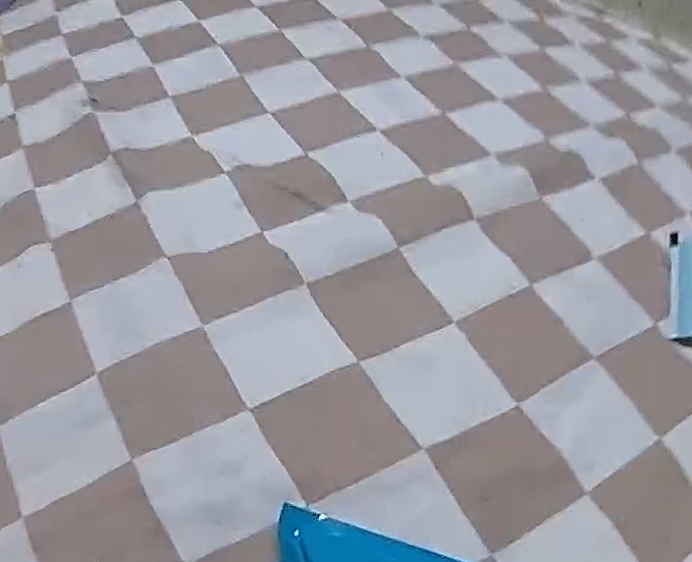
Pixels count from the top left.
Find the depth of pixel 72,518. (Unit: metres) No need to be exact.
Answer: I'd say 0.16 metres.
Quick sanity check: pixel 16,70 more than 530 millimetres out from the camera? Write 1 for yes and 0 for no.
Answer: 0
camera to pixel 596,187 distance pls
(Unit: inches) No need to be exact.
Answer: Depth: 11 inches.
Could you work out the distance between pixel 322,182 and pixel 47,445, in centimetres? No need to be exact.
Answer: 15 centimetres
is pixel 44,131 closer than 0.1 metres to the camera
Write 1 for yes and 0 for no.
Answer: 0
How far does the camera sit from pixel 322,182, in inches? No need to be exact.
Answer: Its depth is about 11 inches.
